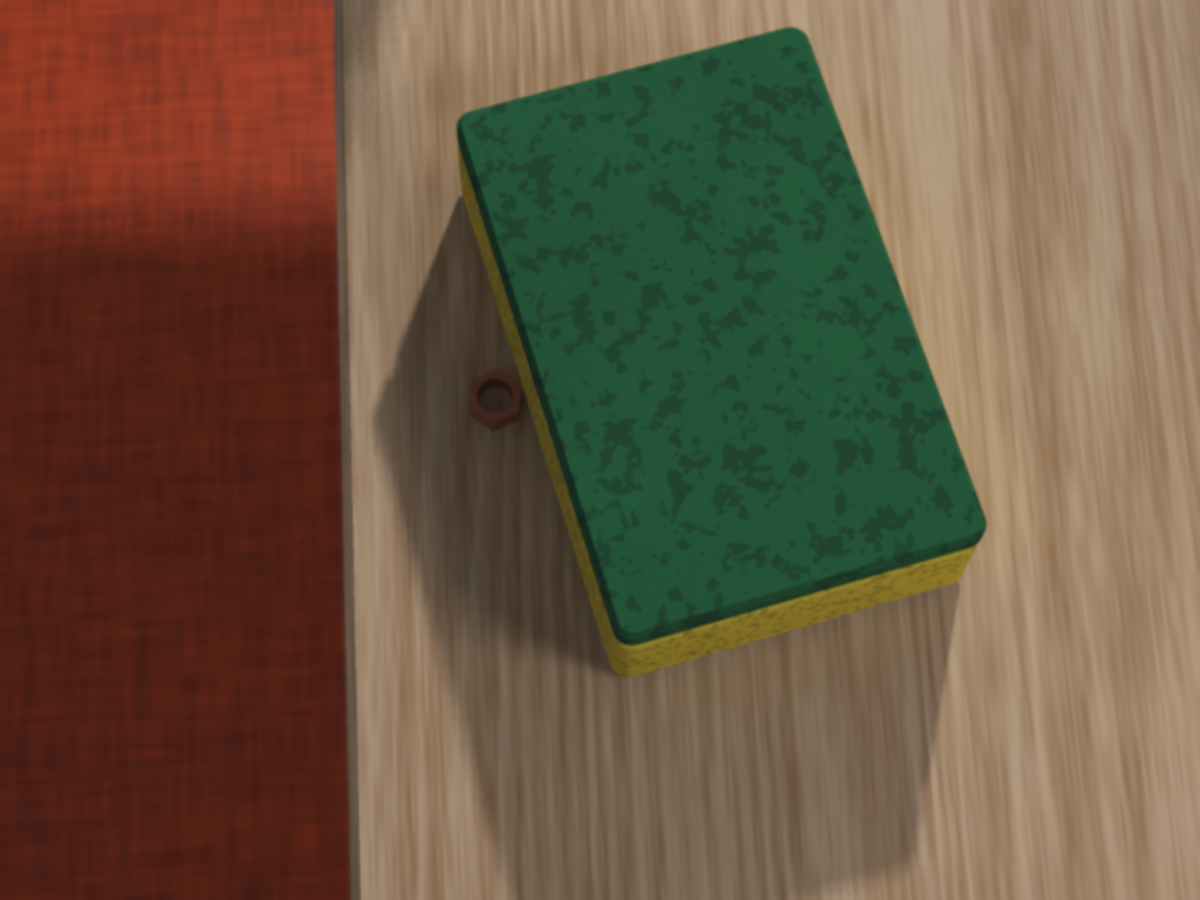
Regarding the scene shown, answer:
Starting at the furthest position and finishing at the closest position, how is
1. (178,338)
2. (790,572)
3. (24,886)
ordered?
(178,338) → (24,886) → (790,572)

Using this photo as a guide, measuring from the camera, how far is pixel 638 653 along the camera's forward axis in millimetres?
460

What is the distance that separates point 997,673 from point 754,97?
11.6 cm

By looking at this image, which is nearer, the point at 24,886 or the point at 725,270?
the point at 725,270

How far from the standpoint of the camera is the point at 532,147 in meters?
0.48

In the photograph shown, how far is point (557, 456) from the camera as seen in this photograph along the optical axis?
0.47 meters

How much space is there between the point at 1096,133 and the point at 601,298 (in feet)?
0.37

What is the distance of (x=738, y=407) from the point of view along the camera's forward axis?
464mm

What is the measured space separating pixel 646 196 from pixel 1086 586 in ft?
0.36

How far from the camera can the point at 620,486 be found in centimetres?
45.8

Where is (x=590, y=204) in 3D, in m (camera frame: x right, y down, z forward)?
(-0.002, -0.045, 0.476)

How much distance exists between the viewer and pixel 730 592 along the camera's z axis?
452mm

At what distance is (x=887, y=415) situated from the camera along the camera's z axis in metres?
0.46

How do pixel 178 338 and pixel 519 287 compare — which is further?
pixel 178 338

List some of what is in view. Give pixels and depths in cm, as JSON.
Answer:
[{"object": "sponge", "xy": [715, 351], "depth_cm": 46.7}]

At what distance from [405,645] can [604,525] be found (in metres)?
0.05

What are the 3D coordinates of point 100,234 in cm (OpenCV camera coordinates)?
(-24.2, -10.5, 125.9)

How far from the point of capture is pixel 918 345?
1.536 ft
